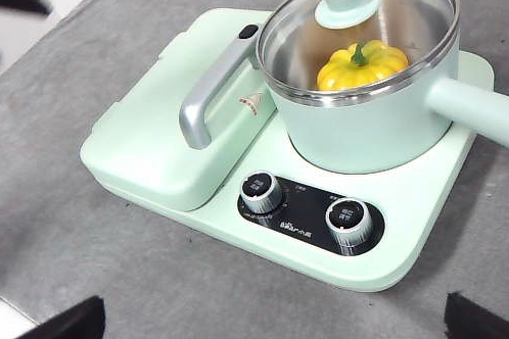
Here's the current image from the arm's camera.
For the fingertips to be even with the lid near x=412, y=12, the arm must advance 30 cm.
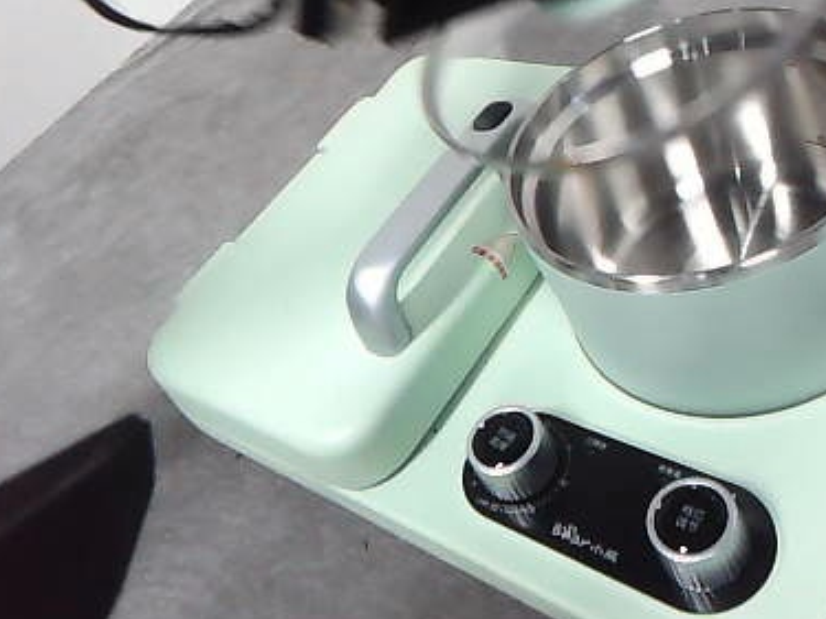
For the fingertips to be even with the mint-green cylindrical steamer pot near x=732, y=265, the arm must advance 20 cm.
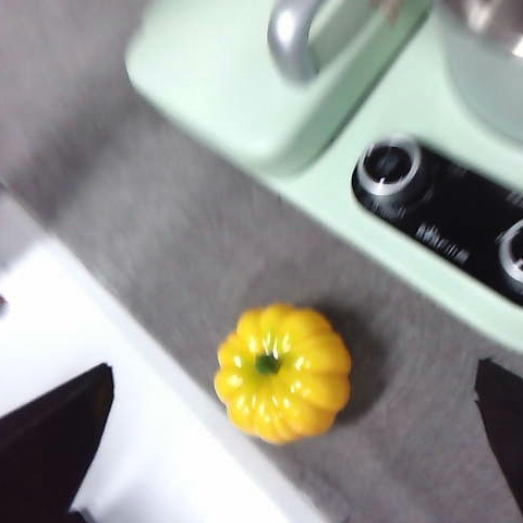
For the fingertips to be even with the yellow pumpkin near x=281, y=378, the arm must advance 13 cm.
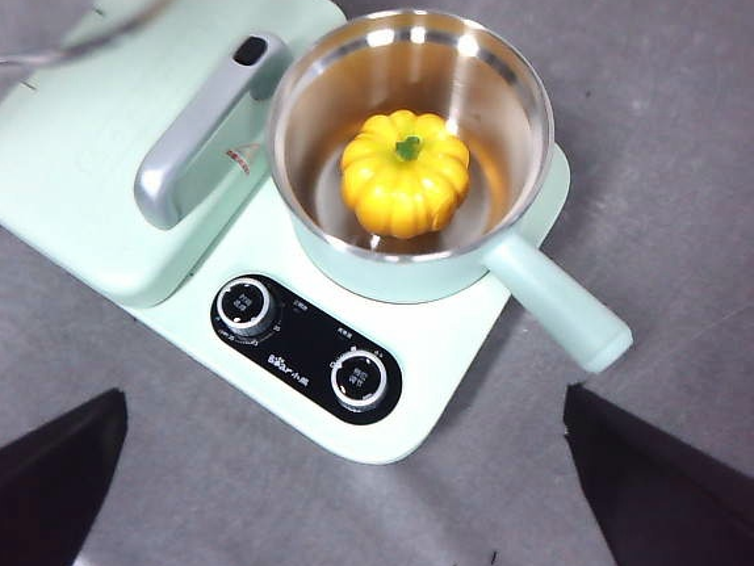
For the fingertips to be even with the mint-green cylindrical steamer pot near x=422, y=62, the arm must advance 27 cm.
